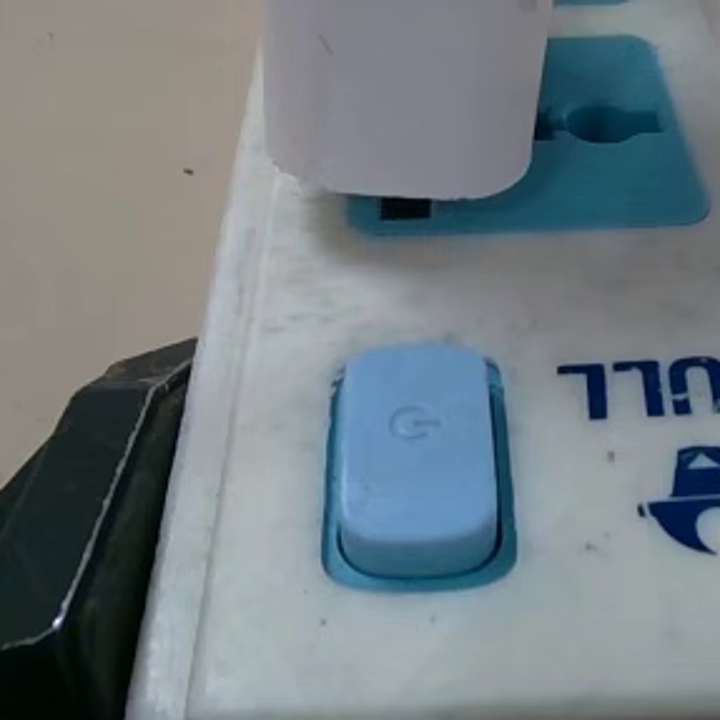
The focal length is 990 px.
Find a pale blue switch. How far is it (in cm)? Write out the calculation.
Location: (415, 432)
Opposite edges: (335, 466), (495, 456)
Size in pixels = √((495 - 335)² + (466 - 456)²) = 160 px
Physical size ≈ 1.1 cm
Distance from the camera = focal length · physical size / size in pixels = 990 · 1.1 / 160 = 6.8 cm
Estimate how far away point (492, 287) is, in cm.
8.0
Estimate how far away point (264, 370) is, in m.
0.075
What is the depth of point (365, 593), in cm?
6.3
